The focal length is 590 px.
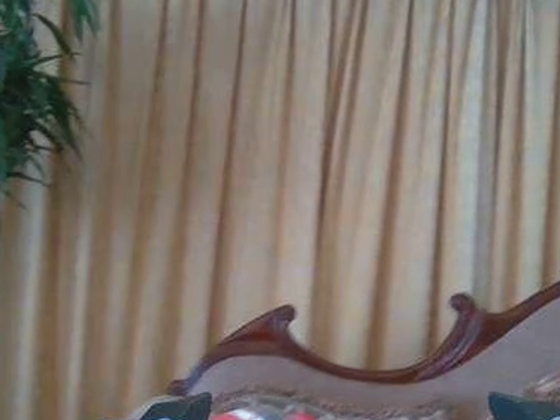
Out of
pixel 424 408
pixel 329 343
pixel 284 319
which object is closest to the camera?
pixel 424 408

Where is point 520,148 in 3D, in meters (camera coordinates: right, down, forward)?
(0.992, -0.253, 2.396)

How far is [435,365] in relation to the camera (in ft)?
5.841

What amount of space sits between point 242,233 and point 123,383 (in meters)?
0.770

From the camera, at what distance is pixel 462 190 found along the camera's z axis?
234.1 centimetres

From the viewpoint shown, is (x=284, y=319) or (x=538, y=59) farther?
(x=538, y=59)

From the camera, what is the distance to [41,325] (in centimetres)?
235.9

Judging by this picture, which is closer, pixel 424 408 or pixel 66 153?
pixel 424 408

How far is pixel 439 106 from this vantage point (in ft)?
7.899

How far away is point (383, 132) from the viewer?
241.2 cm

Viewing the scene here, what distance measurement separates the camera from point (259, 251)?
2393 mm

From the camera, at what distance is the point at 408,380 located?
176.3cm

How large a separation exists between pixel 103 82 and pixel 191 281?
874 millimetres

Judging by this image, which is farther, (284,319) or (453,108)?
(453,108)

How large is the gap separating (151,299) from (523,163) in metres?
1.614

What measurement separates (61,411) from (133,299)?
0.519 meters

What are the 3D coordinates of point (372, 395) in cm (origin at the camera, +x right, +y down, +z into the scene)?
(27.5, 55.1, 169.7)

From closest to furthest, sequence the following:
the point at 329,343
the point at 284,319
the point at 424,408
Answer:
the point at 424,408 < the point at 284,319 < the point at 329,343

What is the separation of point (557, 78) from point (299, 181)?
116.2cm

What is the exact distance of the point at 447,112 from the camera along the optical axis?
2.404 meters

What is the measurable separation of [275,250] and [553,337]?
110.7 cm

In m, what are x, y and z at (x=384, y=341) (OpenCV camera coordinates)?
(0.423, 0.532, 2.327)

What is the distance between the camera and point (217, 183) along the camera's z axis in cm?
242.1
